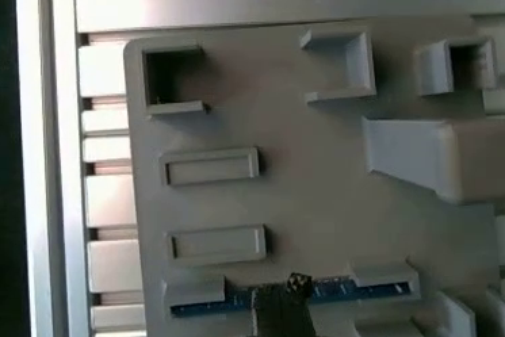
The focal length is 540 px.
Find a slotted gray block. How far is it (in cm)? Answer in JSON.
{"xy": [447, 159], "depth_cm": 19.0}
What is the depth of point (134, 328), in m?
0.325
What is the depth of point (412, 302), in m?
0.324
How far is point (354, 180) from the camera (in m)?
0.325
